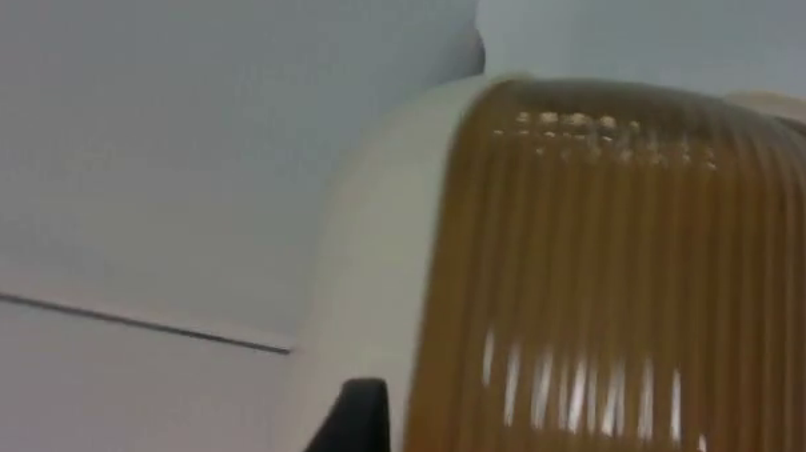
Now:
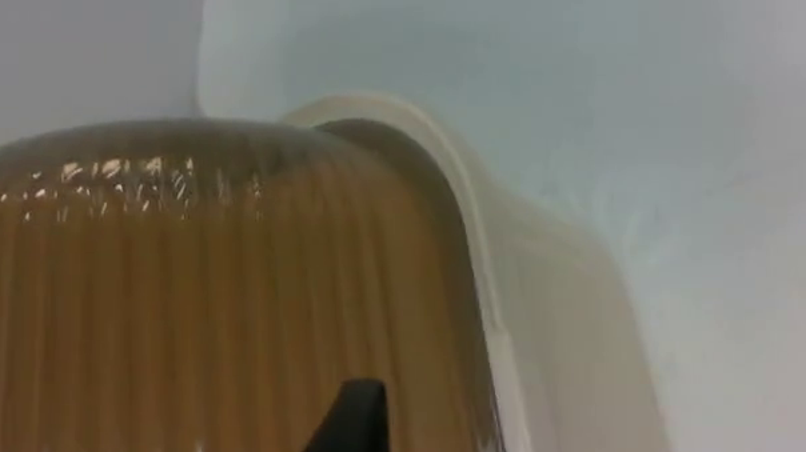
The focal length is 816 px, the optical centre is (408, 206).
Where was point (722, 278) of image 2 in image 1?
out of view
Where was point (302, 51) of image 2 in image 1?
[612, 13]
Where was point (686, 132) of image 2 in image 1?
out of view
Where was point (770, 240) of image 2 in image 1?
out of view
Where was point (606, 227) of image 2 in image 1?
out of view
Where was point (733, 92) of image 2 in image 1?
out of view
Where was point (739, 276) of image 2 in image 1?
out of view
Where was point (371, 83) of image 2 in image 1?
[686, 63]
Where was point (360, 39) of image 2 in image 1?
[682, 20]
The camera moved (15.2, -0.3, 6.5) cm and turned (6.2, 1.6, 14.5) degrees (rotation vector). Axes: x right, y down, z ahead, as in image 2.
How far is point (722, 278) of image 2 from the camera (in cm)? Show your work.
Same point in image 1: out of view, so can't triangulate
Estimated depth ≈ 30.9 cm
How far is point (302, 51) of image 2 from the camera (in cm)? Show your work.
Same point in image 1: (612, 13)
Lens distortion: small
With the camera's turn undone = (612, 13) rotated by (-6.2, -1.6, -14.5) degrees = (542, 64)
Parallax in x = 542 − 302 = 240 px
Pixels from centre = 542 − 408 = 134 px
Depth = (focal length × move right − pixels from centre × move ahead) / parallax = (816 × 15.2 − 134 × 6.5) / 240 = (12403.2 − 871) / 240 = 11532.2 / 240 = 48.1 cm
